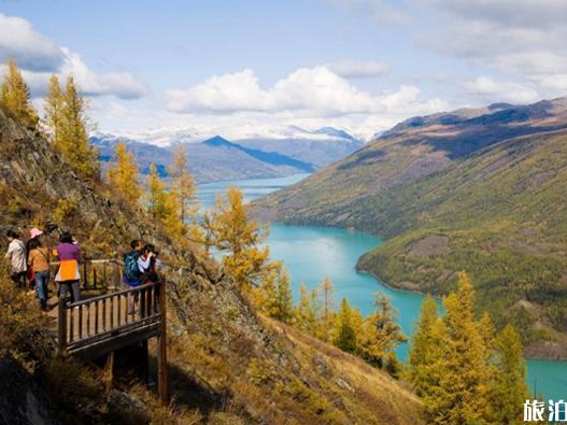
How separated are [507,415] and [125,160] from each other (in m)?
46.2

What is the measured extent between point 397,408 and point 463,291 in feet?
54.4

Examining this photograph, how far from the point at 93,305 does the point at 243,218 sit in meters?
31.2

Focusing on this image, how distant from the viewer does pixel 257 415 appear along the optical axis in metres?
20.2

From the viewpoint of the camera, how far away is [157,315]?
14784mm

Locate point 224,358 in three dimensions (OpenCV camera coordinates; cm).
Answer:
(-273, 674, 2462)

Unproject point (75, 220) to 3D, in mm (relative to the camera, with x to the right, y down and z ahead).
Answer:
(-10284, 374, 26407)

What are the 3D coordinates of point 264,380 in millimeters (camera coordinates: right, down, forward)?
(-909, 7850, 25031)

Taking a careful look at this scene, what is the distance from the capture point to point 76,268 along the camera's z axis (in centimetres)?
1517

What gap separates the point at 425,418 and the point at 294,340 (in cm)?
1658

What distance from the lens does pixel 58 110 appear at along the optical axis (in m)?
53.4

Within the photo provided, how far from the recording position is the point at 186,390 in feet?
58.9

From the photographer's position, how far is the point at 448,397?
1816 inches

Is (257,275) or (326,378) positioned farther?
(257,275)

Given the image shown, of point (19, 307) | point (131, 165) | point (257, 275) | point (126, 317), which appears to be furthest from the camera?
point (131, 165)

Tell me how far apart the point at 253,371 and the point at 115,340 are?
12.3 metres

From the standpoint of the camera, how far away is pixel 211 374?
69.0 feet

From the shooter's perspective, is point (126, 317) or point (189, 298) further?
point (189, 298)

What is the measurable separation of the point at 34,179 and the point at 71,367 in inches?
679

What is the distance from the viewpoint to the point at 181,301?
2576 cm

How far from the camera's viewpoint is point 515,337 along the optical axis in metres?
54.3

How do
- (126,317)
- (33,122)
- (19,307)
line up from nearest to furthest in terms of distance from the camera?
(19,307) < (126,317) < (33,122)

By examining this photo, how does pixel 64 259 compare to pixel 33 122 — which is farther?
pixel 33 122
